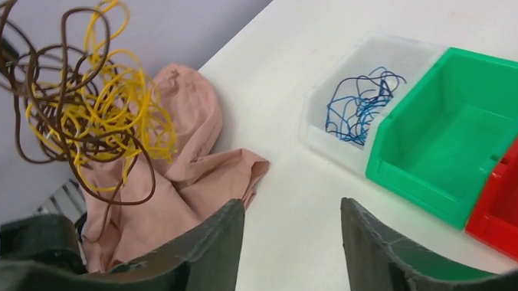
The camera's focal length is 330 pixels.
If the white bin at (407,56) were shoved to the right across the picture, would it head toward the edge or the middle? -> the edge
Which of the image's two halves, right or left, should you print if you want the white bin at (407,56) in the print? -> right
